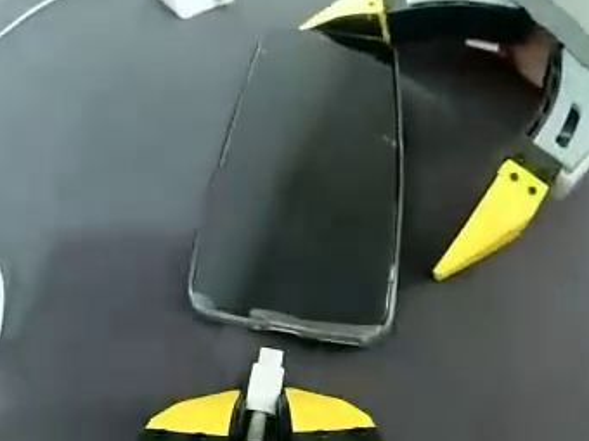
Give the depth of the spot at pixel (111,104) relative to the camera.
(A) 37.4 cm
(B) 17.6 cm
(B) 17.6 cm
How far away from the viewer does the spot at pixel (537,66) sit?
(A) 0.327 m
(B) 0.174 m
(B) 0.174 m
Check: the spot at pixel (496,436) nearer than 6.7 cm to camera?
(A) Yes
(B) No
(B) No
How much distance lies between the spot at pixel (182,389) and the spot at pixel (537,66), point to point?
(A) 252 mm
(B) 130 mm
(A) 252 mm
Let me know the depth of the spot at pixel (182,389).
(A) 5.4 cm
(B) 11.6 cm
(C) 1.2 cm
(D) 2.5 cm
(B) 11.6 cm
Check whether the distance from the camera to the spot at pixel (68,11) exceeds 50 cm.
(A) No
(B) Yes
(A) No
